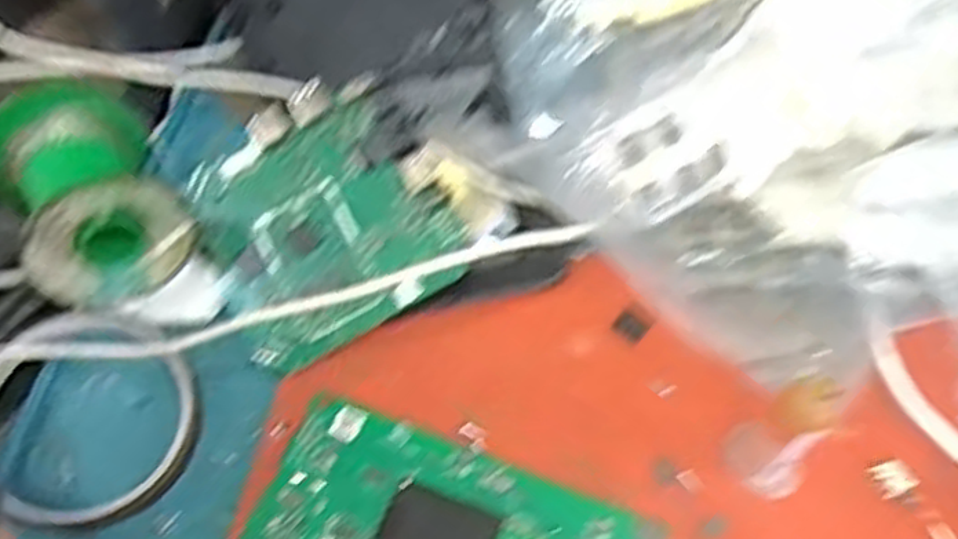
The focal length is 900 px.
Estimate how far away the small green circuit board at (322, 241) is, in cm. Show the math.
Edges: (247, 347), (466, 222)
Physical span ≈ 10.3 cm
Apparent span = sqrt((466 - 247)^2 + (347 - 222)^2) = 252 px
Depth = focal length * physical span / apparent span = 900 * 10.3 / 252 = 36.8 cm
